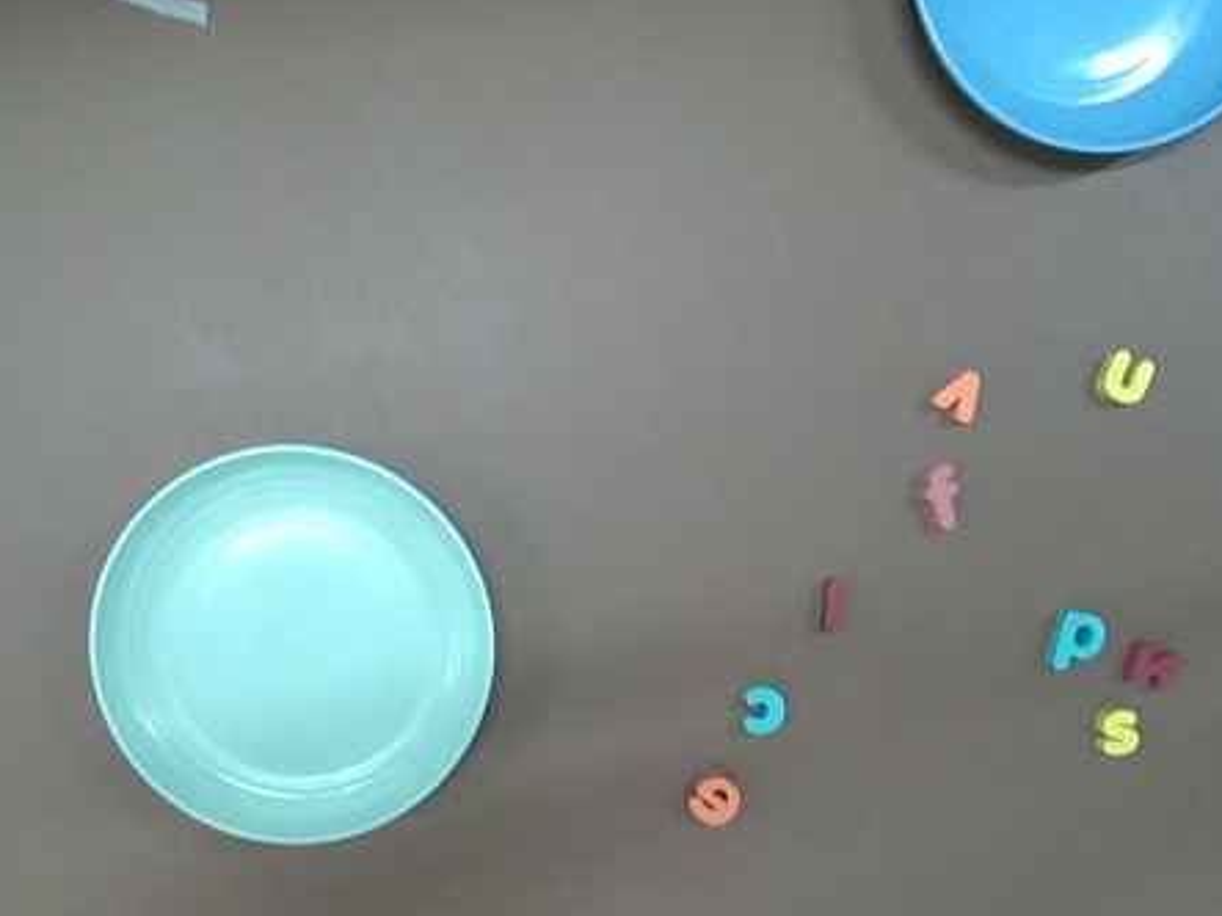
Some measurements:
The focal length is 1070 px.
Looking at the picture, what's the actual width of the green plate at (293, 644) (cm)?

around 19.7 cm

